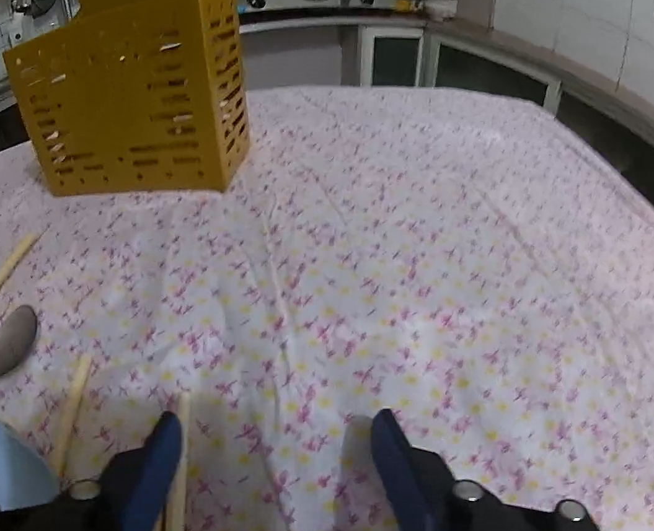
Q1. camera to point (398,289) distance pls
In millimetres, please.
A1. 175 millimetres

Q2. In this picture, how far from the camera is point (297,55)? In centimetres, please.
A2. 108.1 centimetres

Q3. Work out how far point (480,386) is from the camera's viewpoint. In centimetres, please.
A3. 13.8 centimetres

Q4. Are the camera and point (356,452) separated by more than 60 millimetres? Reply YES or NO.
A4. YES

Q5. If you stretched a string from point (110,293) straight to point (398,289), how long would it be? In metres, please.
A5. 0.140 metres

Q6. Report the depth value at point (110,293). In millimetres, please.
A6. 167 millimetres

